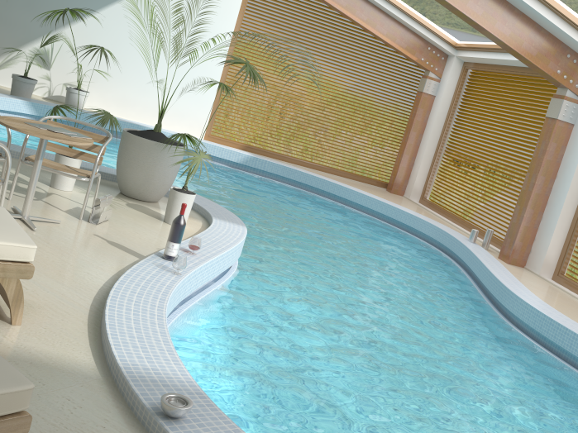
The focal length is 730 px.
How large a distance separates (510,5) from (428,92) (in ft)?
17.4

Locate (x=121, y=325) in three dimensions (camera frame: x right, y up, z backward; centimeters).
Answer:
(-90, -59, -403)

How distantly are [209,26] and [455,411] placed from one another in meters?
10.6

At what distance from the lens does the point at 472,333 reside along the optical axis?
7.24 meters

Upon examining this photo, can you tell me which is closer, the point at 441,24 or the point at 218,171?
the point at 218,171

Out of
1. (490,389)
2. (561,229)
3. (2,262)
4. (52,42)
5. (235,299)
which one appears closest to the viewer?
(2,262)

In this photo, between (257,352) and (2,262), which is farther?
(257,352)

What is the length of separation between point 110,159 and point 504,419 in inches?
293

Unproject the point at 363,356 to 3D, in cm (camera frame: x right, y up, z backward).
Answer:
(58, -108, -567)

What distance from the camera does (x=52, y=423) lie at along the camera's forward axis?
305 cm

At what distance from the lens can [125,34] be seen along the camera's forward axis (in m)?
13.7

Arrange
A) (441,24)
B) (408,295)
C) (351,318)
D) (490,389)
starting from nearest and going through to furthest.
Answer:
(490,389) → (351,318) → (408,295) → (441,24)

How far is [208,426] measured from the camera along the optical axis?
321 cm

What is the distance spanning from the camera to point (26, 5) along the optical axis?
1327cm

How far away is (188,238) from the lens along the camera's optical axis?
6636 mm

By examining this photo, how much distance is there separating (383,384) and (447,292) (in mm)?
3771

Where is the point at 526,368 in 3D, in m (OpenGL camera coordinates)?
(2.15, -1.39, -6.58)

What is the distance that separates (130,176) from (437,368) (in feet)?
11.8

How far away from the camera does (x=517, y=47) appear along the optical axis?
9755mm

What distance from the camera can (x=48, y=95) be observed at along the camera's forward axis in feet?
45.0

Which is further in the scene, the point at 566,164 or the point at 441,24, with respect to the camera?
the point at 441,24

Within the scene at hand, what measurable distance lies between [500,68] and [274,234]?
6305mm

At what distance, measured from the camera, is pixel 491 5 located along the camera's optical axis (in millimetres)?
9542
